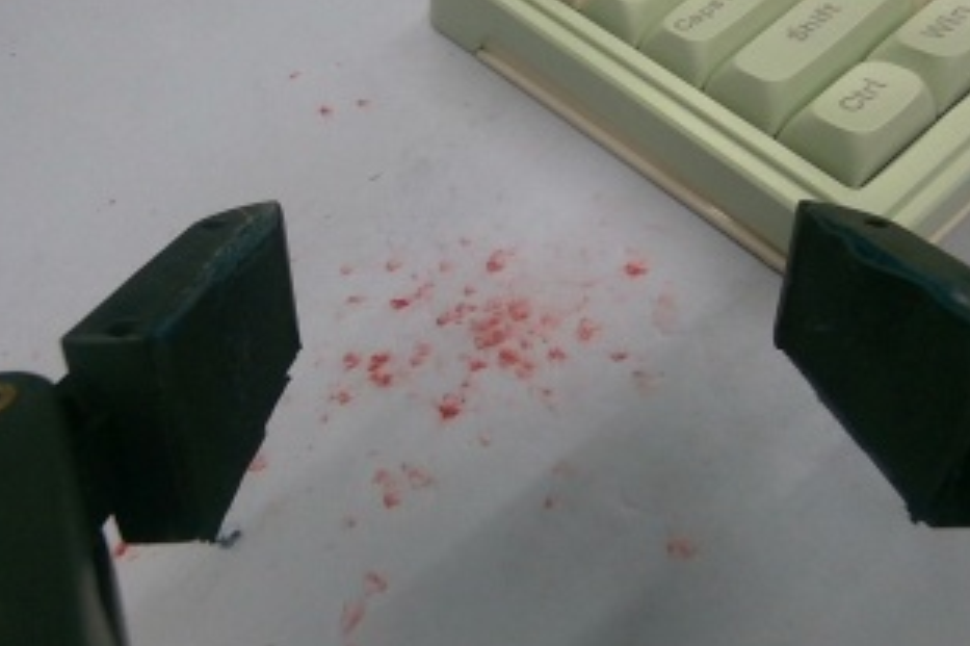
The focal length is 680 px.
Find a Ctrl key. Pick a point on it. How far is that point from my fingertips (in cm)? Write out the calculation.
Where the fingertips would meet: pixel (532, 258), depth ≈ 10.8 cm
Ctrl key: pixel (849, 132), depth ≈ 11.9 cm
Ahead = object depth − fingertip depth = 11.9 − 10.8 = 1.1 cm
Right of the fingertips ≈ 5.6 cm
Down from the fingertips ≈ -2.3 cm
Distance = √(ahead² + right² + down²) = √(1.1² + 5.6² + (-2.3)²) = 6.2 cm
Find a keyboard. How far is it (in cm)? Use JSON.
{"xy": [843, 60], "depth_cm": 13.0}
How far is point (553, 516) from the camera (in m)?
0.126
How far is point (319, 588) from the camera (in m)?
0.130
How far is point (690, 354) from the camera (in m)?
0.136
